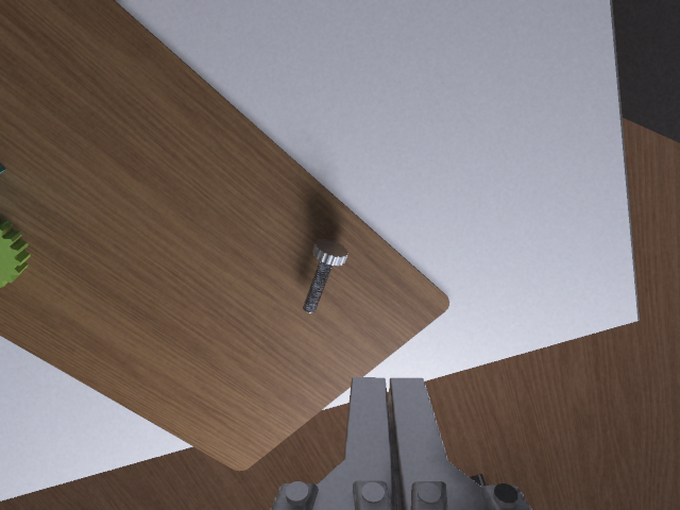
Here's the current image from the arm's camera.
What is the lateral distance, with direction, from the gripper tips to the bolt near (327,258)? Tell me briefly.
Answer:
Estimate: 2.2 cm left.
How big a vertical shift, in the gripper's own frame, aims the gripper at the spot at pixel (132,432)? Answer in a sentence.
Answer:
You need 16.9 cm down.
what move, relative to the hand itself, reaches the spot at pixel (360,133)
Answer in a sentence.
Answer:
Move the gripper 0.5 cm left, 4.1 cm up and 15.1 cm forward.
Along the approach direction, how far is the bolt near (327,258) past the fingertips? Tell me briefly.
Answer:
13.2 cm in the pointing direction.
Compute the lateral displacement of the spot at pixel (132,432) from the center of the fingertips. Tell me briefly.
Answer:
16.1 cm left.
